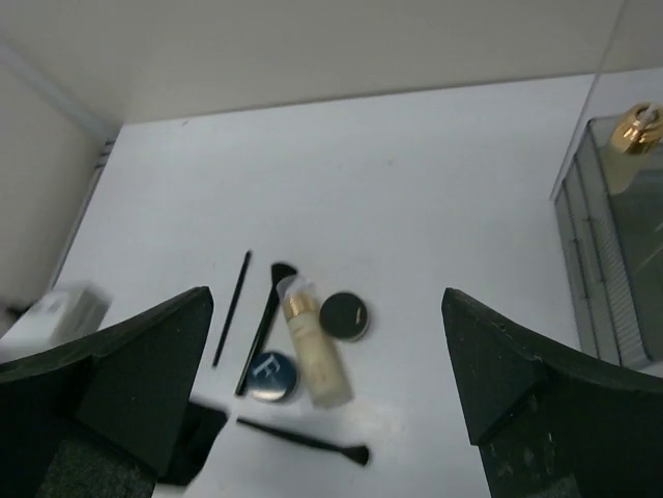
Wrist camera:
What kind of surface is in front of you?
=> It is a plain white surface, like a tabletop.
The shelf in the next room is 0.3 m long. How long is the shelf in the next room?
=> The shelf in the next room is 0.3 m long.
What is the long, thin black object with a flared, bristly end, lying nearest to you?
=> A makeup brush.
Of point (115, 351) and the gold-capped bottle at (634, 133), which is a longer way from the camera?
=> the gold-capped bottle at (634, 133)
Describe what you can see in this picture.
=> Between two dark gripper fingers, I see makeup brushes, two small round containers and a bottle of beige liquid lying on a white surface, with a clear container at the right.
